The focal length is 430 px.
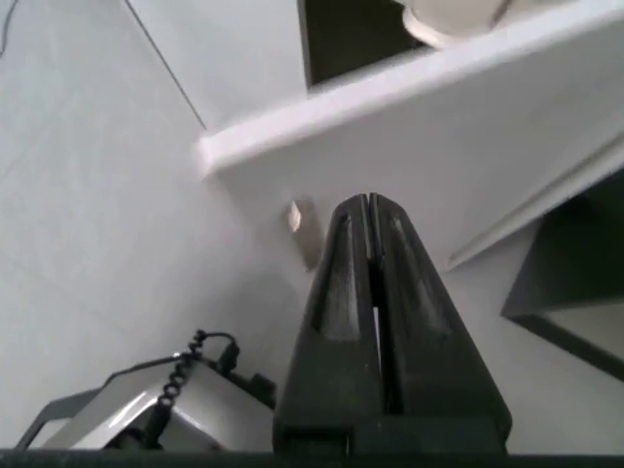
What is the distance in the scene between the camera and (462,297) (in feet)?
2.999

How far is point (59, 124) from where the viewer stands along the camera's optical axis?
1.082 m

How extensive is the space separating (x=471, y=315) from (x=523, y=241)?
0.216m

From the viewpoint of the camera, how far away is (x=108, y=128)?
106.6cm

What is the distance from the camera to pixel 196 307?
0.933 metres

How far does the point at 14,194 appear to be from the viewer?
1039mm

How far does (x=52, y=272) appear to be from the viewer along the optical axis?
0.987 metres

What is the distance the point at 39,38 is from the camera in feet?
3.813

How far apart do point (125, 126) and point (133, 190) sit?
0.566ft

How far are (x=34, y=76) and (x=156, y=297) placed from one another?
2.252 feet

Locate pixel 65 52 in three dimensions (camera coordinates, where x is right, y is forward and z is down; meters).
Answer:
(-0.640, 1.141, -0.473)

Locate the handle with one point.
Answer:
[300,221]

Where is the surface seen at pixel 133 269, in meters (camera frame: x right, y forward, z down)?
(-0.394, 0.965, 0.080)

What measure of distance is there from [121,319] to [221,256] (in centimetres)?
25.3

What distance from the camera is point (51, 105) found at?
1.100 m
